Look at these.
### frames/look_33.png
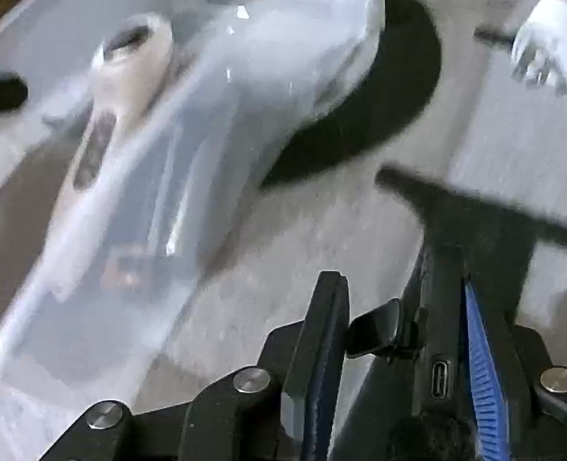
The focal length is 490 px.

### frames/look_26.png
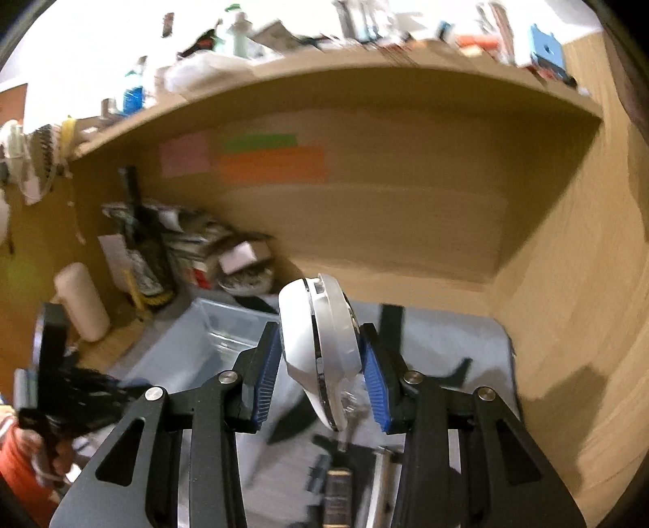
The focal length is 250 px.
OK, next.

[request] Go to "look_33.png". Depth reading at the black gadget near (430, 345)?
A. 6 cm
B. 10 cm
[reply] B.
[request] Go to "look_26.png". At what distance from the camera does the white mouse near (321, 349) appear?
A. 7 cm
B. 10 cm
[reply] B.
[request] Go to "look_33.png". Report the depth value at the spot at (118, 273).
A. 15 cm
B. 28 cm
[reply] A.
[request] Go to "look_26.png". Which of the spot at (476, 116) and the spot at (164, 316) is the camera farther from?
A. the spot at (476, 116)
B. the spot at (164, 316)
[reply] B.
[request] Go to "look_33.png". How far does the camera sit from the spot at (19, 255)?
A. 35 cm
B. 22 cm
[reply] B.
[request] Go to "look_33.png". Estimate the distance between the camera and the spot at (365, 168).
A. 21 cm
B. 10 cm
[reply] A.
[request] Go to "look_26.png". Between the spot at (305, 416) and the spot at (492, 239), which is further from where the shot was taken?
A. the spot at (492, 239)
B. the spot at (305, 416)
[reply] A.
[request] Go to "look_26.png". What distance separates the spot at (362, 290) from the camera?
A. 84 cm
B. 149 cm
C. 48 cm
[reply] C.
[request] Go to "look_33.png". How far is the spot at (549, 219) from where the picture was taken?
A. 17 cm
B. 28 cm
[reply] A.
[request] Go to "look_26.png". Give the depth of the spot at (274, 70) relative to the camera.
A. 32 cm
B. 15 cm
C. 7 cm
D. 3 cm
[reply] B.
